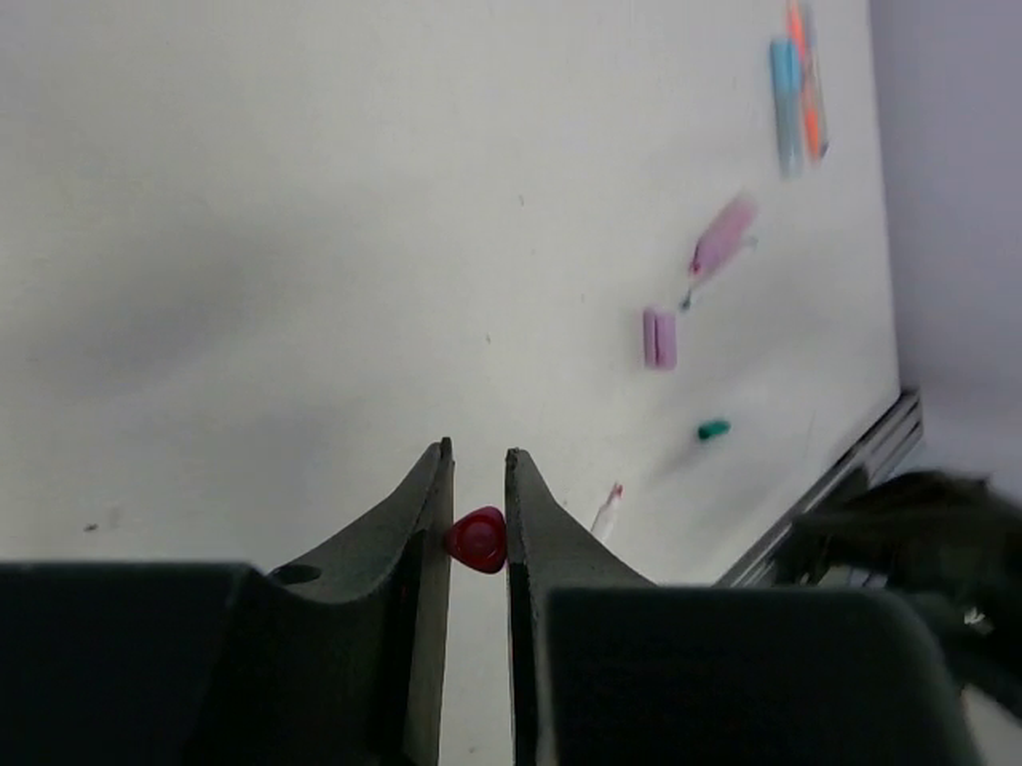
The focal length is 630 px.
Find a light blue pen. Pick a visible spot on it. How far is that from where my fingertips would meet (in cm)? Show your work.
Where the fingertips would meet: pixel (483, 461), depth ≈ 14.9 cm
Light blue pen: pixel (786, 64), depth ≈ 54.9 cm
Ahead = object depth − fingertip depth = 54.9 − 14.9 = 40.0 cm
Right of the fingertips ≈ 25.2 cm
Down from the fingertips ≈ -30.4 cm
Distance = √(ahead² + right² + down²) = √(40.0² + 25.2² + (-30.4)²) = 56.2 cm
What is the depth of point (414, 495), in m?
0.109
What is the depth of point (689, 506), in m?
0.510
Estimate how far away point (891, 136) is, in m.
0.726
